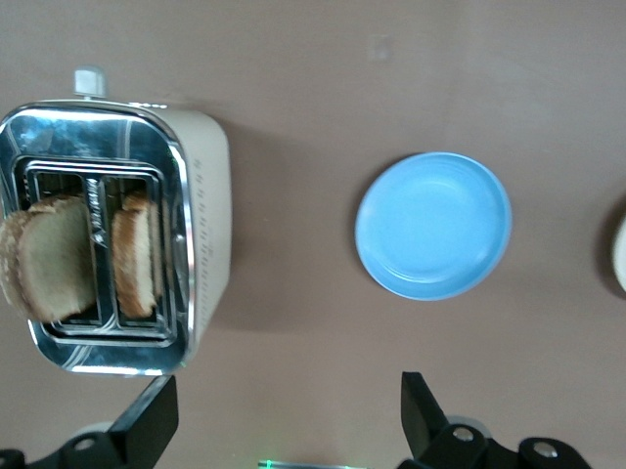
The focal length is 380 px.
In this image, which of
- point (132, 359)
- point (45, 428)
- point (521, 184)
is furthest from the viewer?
point (45, 428)

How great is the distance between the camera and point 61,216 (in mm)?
304

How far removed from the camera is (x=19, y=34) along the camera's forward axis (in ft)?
1.401

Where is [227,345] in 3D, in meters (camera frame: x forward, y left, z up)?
(0.558, 0.131, -0.158)

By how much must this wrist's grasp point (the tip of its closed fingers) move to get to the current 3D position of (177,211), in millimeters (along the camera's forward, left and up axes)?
(151, 105, 85)

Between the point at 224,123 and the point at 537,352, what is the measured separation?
1.844 ft

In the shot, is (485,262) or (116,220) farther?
(485,262)

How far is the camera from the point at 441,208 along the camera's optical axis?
0.495 meters

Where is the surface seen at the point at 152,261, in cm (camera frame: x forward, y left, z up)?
(31.8, 13.8, -1.9)

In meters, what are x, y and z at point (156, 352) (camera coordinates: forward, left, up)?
(0.355, 0.150, -0.107)

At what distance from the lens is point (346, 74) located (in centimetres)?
44.9

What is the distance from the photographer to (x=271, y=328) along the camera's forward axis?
1.809ft

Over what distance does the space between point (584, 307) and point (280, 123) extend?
51.0cm

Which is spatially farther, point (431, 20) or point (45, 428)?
point (45, 428)

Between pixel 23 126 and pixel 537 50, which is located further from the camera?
pixel 537 50

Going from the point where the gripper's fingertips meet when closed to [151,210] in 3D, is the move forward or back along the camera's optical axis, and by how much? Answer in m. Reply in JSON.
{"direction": "forward", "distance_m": 0.147}

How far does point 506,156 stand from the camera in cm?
48.4

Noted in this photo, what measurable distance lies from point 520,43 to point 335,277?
36.7 cm

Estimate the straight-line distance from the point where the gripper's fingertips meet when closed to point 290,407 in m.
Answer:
0.479

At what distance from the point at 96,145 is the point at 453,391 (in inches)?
22.94

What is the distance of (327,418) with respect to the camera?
605mm

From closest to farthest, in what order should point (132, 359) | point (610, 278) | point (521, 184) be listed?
1. point (132, 359)
2. point (521, 184)
3. point (610, 278)

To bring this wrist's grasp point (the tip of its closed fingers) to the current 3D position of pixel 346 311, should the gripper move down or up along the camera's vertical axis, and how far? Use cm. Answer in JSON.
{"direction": "down", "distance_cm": 4.2}

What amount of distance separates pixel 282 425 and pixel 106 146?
500mm

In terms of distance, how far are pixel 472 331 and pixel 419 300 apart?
10.1cm

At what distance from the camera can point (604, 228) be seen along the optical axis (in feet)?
1.697

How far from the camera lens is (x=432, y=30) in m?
0.437
